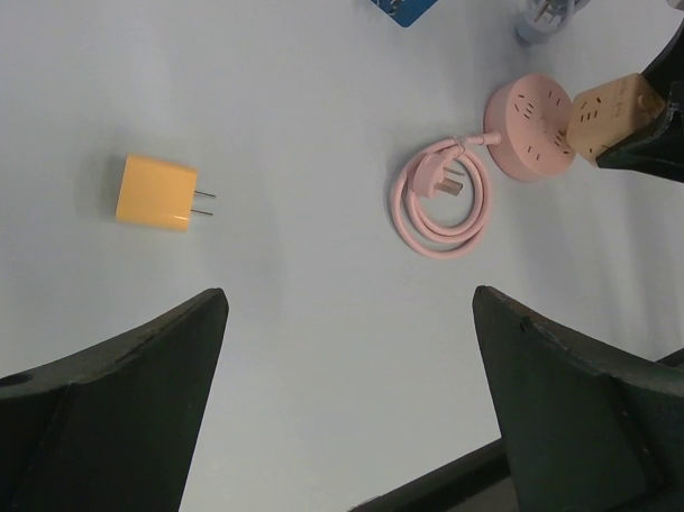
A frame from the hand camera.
The off-center distance of the yellow plug at pixel (612,110) from the gripper centerline is 8.8 inches to the right.
The fingertips would draw even with the yellow plug at pixel (612,110) after a forward move of 9.5 inches.
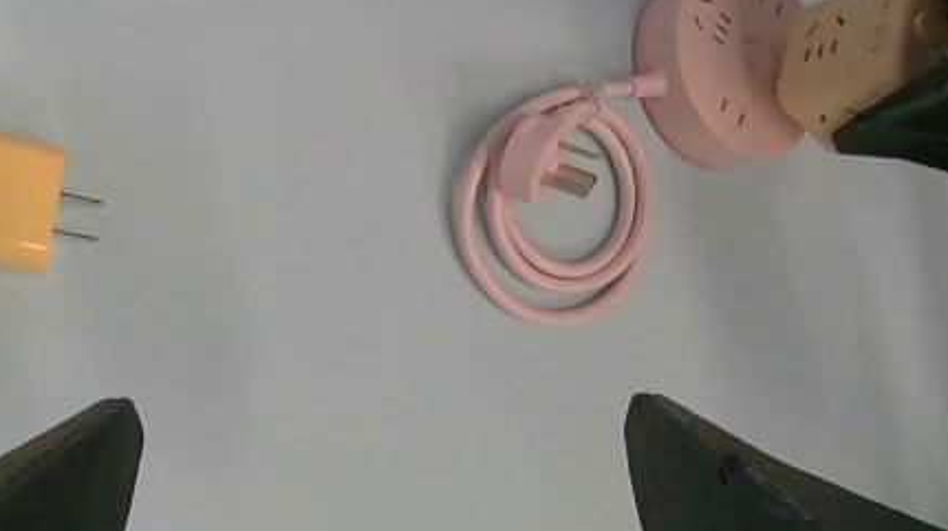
The off-center distance of the yellow plug at pixel (863,42) from the gripper centerline is 8.3 inches to the right.
The fingertips would draw even with the yellow plug at pixel (863,42) after a forward move of 9.8 inches.
